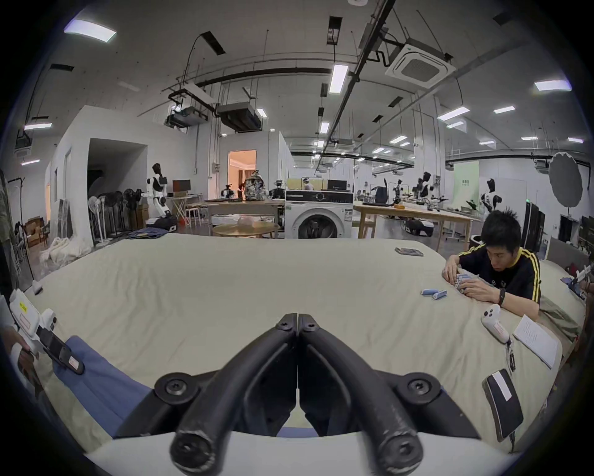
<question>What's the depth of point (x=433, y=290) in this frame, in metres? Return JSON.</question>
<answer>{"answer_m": 0.43}</answer>
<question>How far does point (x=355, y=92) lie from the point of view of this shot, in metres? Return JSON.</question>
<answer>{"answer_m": 5.30}</answer>
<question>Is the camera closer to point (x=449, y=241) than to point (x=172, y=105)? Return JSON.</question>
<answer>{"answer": true}</answer>
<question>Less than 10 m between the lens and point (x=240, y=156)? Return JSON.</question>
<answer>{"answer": true}</answer>
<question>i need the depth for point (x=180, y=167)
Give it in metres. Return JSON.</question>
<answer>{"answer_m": 4.76}</answer>
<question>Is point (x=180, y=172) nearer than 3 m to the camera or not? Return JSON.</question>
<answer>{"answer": false}</answer>
